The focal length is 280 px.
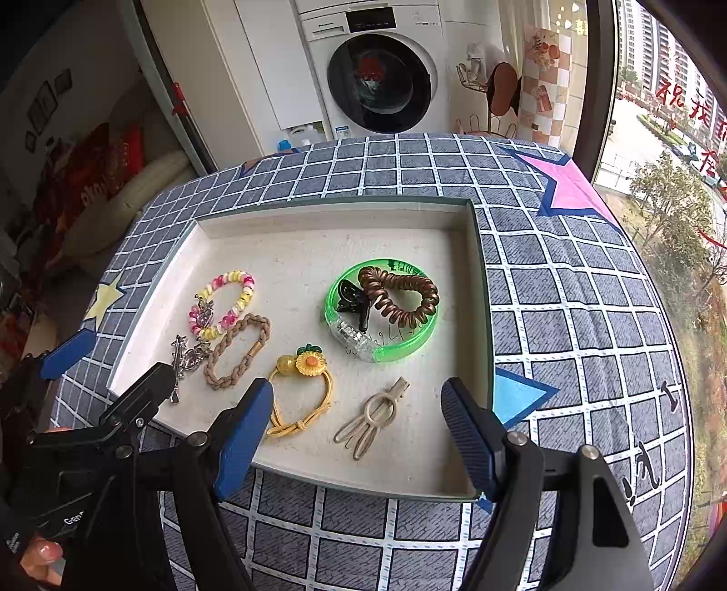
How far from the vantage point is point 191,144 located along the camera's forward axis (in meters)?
0.93

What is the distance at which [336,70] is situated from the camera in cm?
87.0

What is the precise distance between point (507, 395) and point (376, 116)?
126.3cm

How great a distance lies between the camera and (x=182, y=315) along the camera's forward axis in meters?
0.23

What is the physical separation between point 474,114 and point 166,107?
4.573ft

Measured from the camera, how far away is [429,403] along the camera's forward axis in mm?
155

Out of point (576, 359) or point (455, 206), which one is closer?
point (576, 359)

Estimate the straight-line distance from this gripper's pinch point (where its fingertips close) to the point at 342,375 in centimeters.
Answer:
4.7

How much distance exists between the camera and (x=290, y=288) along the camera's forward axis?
0.22m

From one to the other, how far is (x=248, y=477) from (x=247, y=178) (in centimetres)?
38.5

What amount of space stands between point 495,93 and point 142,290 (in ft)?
3.94

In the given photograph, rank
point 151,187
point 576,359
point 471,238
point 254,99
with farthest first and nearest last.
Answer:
point 254,99 → point 151,187 → point 471,238 → point 576,359

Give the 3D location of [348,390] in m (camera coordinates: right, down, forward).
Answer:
(-0.004, 0.050, 0.168)

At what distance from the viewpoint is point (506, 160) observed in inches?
11.08

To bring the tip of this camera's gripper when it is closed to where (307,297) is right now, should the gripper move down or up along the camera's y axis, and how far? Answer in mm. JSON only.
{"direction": "up", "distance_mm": 47}

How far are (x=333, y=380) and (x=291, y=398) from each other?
0.03 metres

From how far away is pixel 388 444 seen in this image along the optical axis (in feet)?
0.48

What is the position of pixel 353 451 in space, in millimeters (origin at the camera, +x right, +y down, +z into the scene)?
(-2, 82, 148)

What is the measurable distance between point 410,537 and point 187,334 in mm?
235

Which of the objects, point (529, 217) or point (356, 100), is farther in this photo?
point (356, 100)

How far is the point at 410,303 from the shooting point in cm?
18.1

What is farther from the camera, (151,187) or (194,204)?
(151,187)

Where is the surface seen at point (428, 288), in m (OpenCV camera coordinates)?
(0.044, -0.013, 0.167)

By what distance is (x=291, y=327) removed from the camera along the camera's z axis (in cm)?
20.1

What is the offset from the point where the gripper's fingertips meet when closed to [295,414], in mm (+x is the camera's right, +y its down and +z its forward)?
(-39, 29, 36)

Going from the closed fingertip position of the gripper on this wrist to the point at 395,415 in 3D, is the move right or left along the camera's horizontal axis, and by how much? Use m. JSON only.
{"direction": "right", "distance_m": 0.021}

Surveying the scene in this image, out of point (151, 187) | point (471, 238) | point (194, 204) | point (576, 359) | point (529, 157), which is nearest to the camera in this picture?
point (576, 359)
